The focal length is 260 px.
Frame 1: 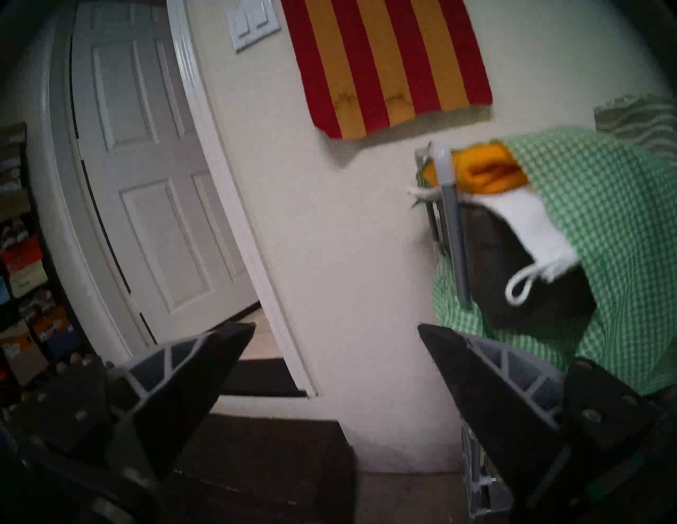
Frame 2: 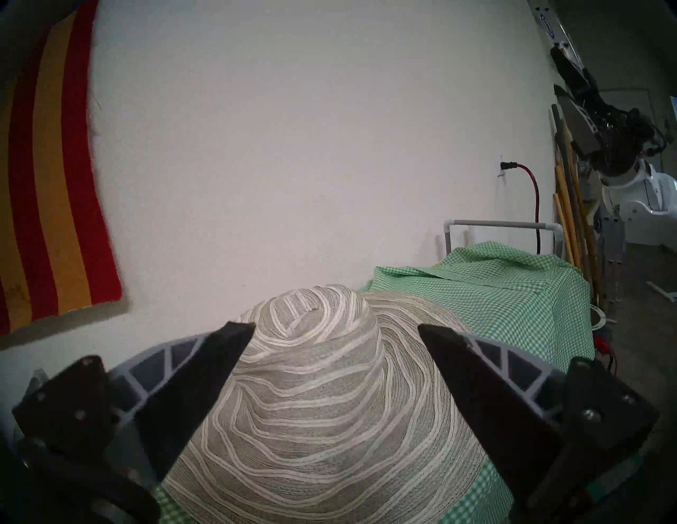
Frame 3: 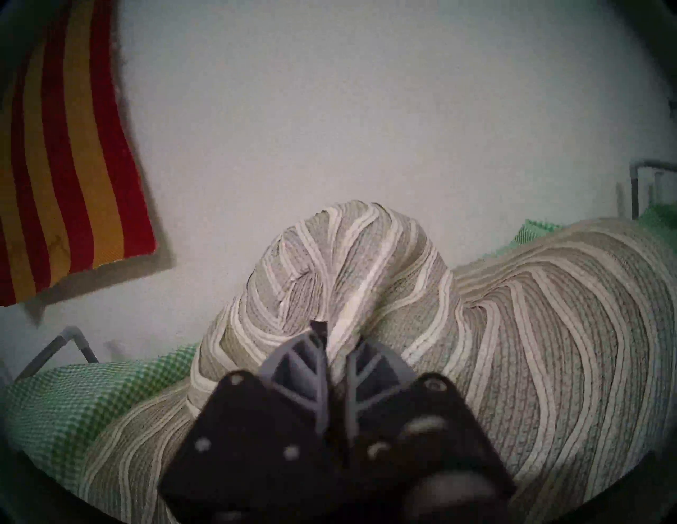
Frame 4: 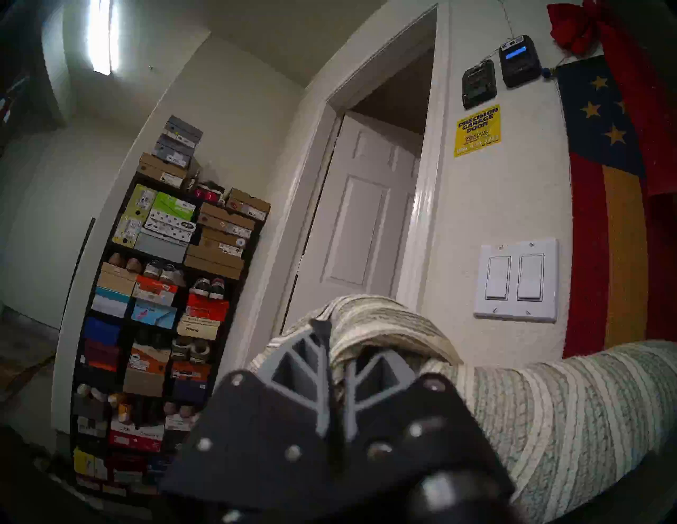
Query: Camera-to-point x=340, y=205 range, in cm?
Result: 131.6
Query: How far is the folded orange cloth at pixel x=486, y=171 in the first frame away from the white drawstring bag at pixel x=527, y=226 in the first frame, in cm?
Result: 5.5
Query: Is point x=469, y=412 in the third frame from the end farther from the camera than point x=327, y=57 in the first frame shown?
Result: No
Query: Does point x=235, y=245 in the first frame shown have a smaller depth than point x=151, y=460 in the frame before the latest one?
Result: No
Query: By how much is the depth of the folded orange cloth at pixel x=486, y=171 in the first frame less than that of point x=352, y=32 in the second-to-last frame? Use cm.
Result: 6.7
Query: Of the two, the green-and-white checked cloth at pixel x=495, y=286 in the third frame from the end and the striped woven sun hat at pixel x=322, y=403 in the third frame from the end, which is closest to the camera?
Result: striped woven sun hat
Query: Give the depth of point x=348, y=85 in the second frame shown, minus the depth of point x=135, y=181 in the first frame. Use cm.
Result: -53.9
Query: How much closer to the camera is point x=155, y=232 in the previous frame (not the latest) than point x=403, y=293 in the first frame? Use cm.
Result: 30.4
